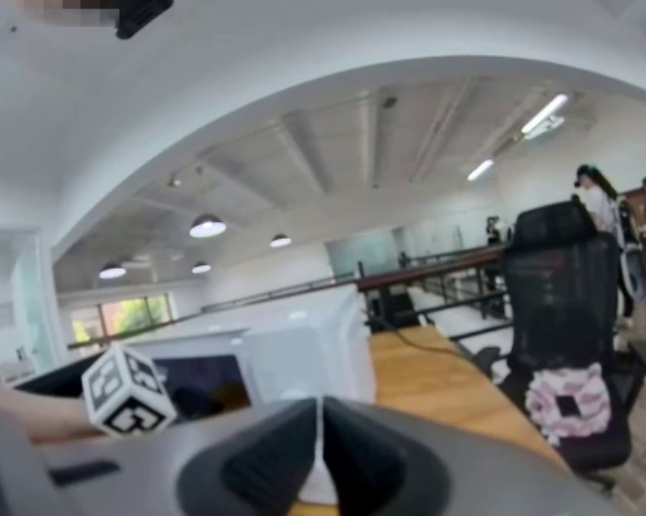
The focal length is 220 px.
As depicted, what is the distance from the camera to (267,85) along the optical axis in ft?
3.985

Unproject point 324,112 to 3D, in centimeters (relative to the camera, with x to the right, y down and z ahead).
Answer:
(3.0, -243.0, 347.2)

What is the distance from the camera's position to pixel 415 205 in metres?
5.037

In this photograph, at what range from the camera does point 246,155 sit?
4055 millimetres

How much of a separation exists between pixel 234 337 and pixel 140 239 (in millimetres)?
6160

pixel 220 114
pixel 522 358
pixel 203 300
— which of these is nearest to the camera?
pixel 522 358

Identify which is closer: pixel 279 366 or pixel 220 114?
pixel 279 366

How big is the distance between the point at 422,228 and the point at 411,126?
2222mm

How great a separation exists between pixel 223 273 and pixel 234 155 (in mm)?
3059

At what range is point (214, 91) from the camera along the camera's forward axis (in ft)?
4.229

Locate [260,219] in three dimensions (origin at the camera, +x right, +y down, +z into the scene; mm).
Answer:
(-1575, -981, 5574)

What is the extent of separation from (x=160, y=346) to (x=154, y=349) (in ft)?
0.064

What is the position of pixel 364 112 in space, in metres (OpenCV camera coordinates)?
(0.699, -2.470, 3.496)

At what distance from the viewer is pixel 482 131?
3.705m

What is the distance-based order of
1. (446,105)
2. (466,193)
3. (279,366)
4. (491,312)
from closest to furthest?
(279,366) → (491,312) → (446,105) → (466,193)

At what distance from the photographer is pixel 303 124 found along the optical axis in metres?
3.682

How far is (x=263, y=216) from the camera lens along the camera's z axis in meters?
5.577

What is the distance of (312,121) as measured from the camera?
365.6 cm

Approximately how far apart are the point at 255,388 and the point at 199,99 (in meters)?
1.849

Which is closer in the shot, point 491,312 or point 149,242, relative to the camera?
point 491,312

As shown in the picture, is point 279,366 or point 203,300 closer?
point 279,366

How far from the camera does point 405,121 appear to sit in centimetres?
375.8

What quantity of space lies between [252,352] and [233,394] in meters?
0.292
